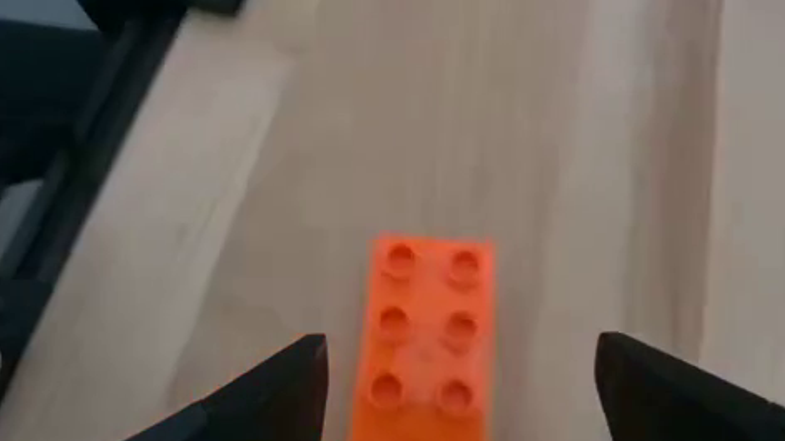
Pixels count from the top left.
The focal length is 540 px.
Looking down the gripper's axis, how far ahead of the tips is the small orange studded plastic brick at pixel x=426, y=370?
The small orange studded plastic brick at pixel x=426, y=370: 1.5 cm.
